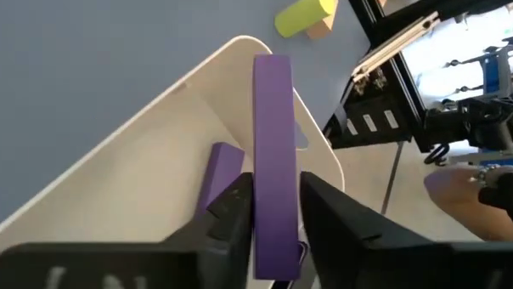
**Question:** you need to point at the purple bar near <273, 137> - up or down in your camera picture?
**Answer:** Up from the camera's view.

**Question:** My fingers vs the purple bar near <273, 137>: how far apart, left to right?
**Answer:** 2 millimeters left.

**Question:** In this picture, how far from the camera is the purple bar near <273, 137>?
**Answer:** 93 millimeters or so.

